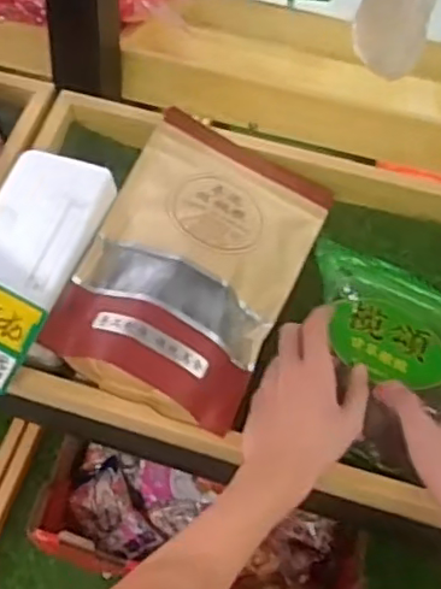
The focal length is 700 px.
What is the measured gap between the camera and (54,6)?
0.701 meters

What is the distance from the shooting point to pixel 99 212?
0.637 meters

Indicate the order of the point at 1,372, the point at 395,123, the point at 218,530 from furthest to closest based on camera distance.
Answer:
the point at 395,123
the point at 1,372
the point at 218,530

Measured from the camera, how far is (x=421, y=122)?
803 mm

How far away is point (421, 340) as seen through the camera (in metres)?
0.656

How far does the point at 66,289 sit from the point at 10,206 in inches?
3.81

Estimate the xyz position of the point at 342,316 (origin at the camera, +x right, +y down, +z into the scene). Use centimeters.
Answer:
(11.0, 1.9, 63.5)

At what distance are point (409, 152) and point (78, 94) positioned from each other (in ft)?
1.276

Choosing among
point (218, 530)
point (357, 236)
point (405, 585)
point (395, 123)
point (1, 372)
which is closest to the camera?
point (218, 530)

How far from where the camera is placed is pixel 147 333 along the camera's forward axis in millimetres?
574

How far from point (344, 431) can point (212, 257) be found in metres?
0.188

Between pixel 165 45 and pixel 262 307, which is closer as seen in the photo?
pixel 262 307

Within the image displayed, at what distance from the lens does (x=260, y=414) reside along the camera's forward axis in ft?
1.922

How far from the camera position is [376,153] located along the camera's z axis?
84.0 cm

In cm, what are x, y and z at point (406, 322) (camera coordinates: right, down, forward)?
(17.4, 2.6, 66.1)

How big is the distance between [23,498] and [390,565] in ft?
1.590

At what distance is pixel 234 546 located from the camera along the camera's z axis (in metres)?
0.511

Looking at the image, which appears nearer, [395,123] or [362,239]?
[362,239]

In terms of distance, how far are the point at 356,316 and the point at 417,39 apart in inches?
9.64

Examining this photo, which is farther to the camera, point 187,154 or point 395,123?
point 395,123

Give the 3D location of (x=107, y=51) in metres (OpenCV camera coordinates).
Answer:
(-0.123, -0.266, 0.745)

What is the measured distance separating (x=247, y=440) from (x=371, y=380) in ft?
0.433

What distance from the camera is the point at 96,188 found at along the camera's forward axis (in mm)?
630
